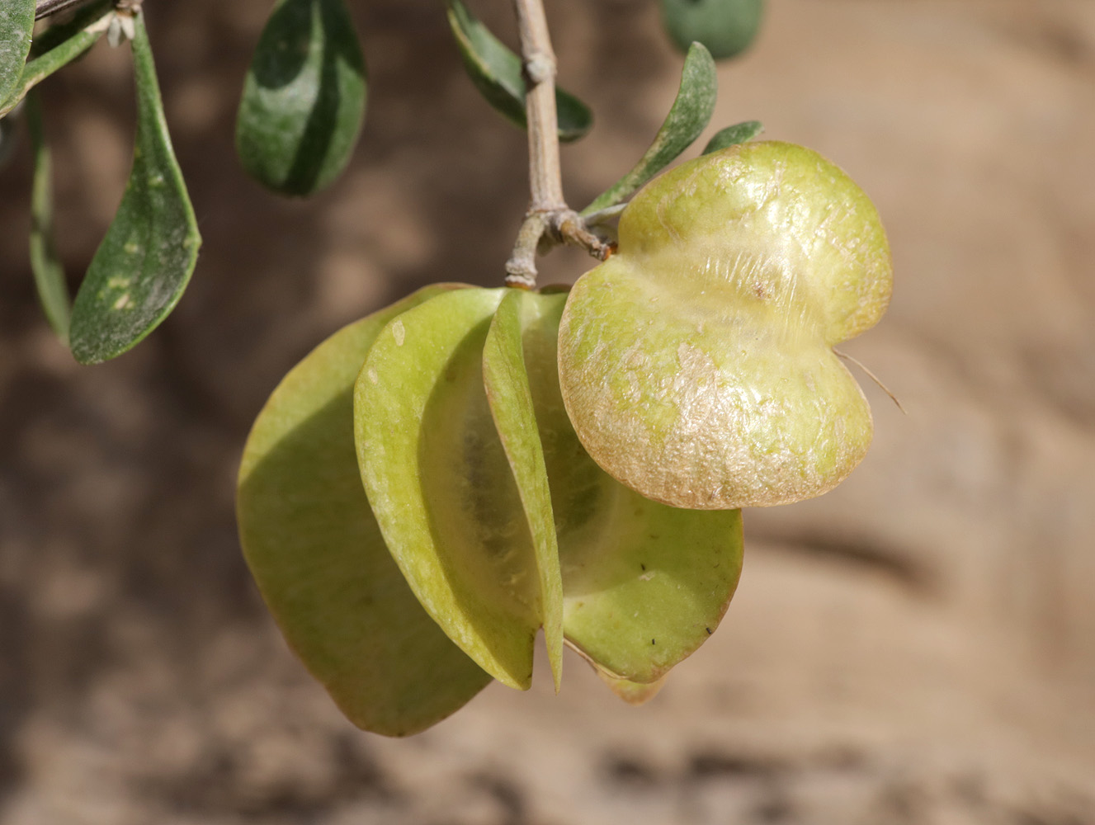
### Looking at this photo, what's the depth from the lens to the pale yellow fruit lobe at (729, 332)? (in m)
0.095m

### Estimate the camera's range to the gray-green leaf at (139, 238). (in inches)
4.6in

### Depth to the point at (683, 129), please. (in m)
0.111m

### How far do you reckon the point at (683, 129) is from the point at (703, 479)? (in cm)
3.3cm

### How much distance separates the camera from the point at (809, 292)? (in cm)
9.6cm

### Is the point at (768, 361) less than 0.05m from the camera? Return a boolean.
False

